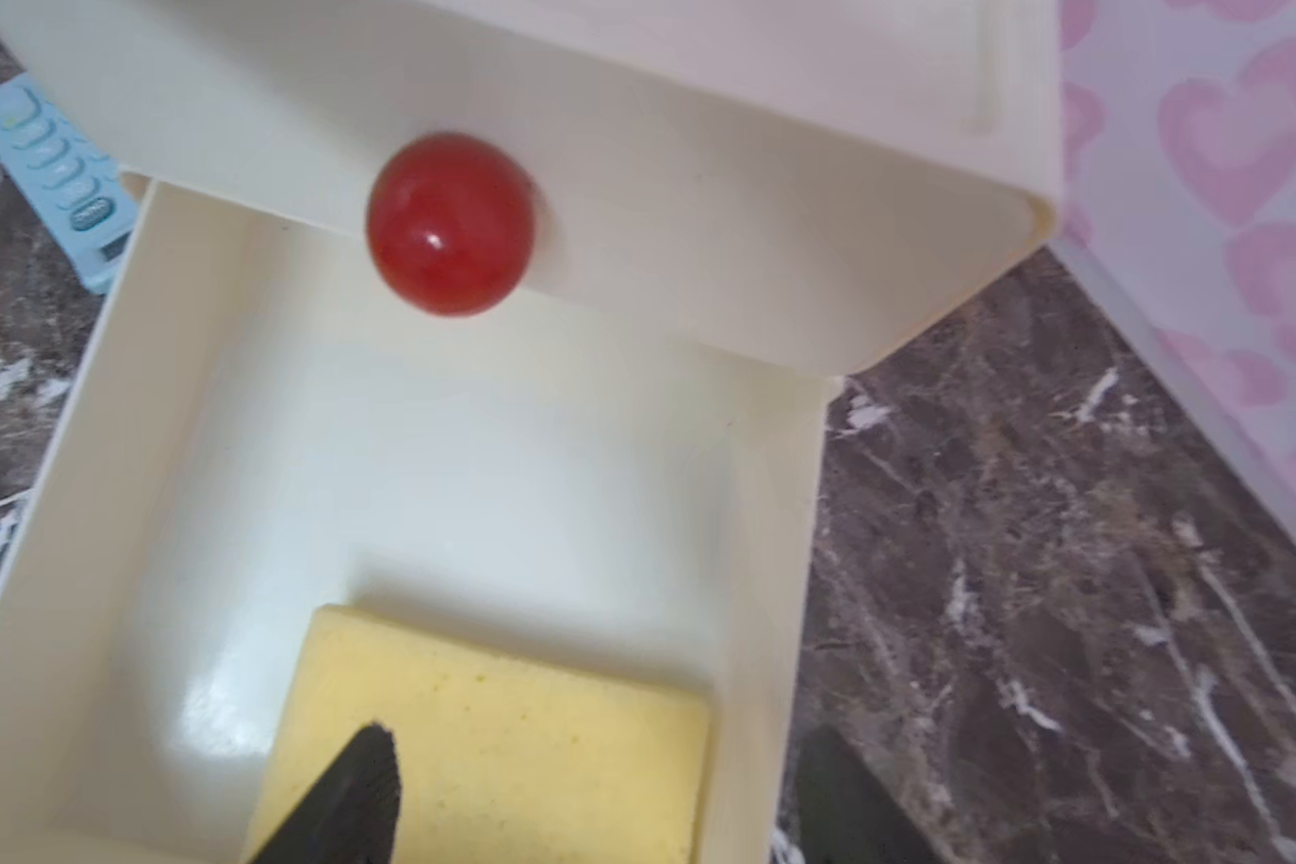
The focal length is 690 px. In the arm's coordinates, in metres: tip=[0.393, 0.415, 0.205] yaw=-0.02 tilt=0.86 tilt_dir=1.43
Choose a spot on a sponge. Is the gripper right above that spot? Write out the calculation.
Sponge: at (523, 777)
Spot straight below the gripper: (544, 719)
Error right in the image ≈ -0.006 m
Error up in the image ≈ -0.014 m
Image right, in the arm's axes = (cos(yaw), sin(yaw)) = (cos(-0.02), sin(-0.02)) = (1.000, -0.020)
Image up, in the arm's axes = (-sin(yaw), cos(yaw)) = (0.020, 1.000)
Move = error right * image right + error up * image up = -0.006 * (1.000, -0.020) + (-0.014) * (0.020, 1.000) = (-0.006, -0.014) m
Target = tip + move = (0.393, 0.415) + (-0.006, -0.014) = (0.387, 0.401) m
Length of the move = sqrt((-0.006)^2 + (-0.014)^2) = 0.015 m
Lined up (within 0.02 m)? 0.015 < 0.02, so yes
